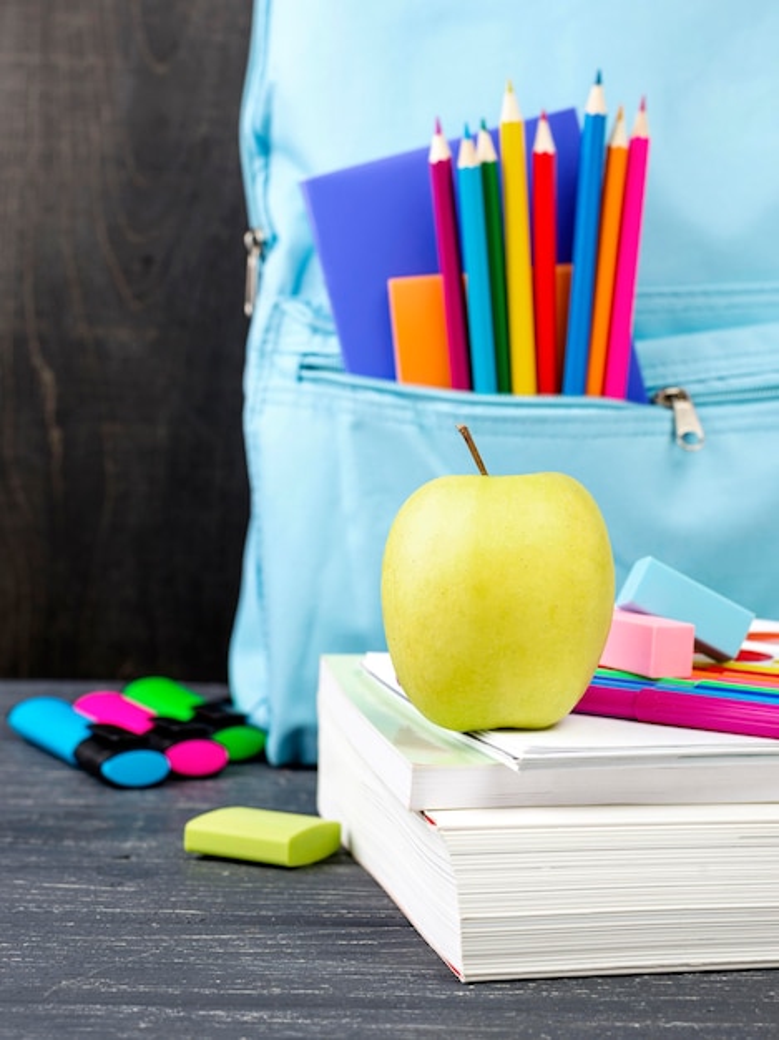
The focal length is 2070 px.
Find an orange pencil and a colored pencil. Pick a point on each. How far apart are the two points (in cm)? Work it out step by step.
Orange pencil: at (607, 250), depth ≈ 77.4 cm
Colored pencil: at (583, 240), depth ≈ 77.0 cm
Difference in the image plane ≈ 1.0 cm
Depth difference = 77.4 − 77.0 = 0.4 cm
Total distance = √(difference in the image plane² + depth difference²) = √(1.0² + 0.4²) = 1.1 cm
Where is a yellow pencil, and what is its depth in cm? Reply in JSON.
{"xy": [517, 245], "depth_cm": 76.8}
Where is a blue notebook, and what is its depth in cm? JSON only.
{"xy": [399, 235], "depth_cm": 78.2}
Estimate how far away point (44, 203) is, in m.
1.006
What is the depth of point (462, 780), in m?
0.587
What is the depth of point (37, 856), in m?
0.675
